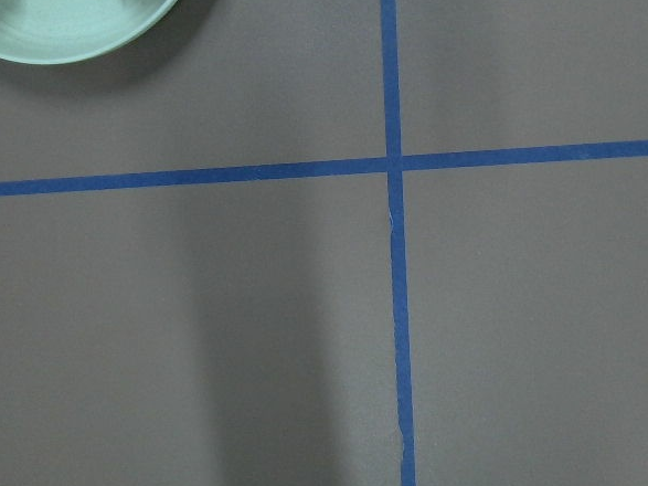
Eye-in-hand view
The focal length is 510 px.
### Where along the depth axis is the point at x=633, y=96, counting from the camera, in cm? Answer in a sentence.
Looking through the camera, the point at x=633, y=96 is about 32.1 cm away.

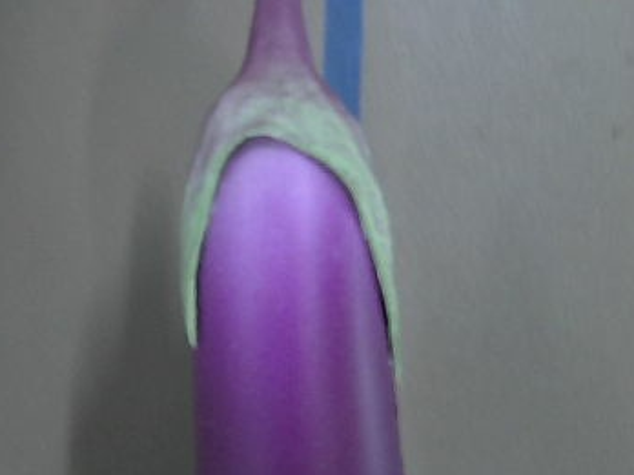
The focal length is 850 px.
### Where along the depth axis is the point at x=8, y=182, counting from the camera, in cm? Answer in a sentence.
Looking through the camera, the point at x=8, y=182 is about 20.4 cm away.

